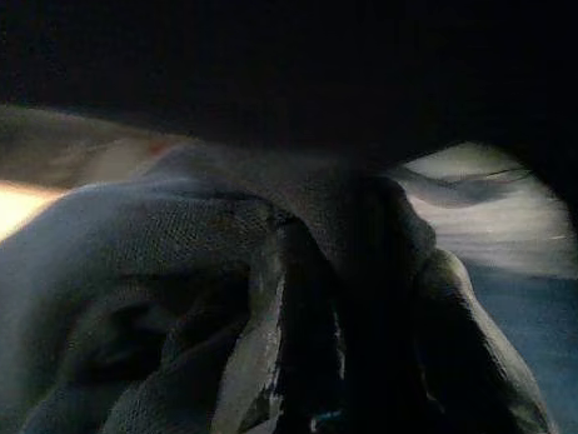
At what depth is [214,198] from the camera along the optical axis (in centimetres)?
10.1

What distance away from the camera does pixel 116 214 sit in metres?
0.102

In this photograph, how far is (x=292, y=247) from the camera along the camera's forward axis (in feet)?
0.263

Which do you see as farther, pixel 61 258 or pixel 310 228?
pixel 61 258

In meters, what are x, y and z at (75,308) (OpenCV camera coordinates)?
(-0.046, 0.020, 0.114)

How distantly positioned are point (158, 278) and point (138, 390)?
0.025 meters

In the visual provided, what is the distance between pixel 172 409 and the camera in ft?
0.287

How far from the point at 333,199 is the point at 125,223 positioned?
0.044m

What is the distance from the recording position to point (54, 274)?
112mm

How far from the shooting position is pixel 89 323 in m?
0.116

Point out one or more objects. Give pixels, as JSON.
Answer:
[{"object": "dark cloth", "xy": [158, 313]}]

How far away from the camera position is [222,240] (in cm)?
10.8

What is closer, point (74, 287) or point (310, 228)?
point (310, 228)

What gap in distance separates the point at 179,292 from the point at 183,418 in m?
0.037

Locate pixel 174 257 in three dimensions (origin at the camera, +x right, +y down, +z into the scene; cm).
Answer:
(-2.4, 0.8, 10.7)

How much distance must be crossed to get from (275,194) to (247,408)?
4.2 centimetres

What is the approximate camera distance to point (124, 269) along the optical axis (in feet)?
0.356
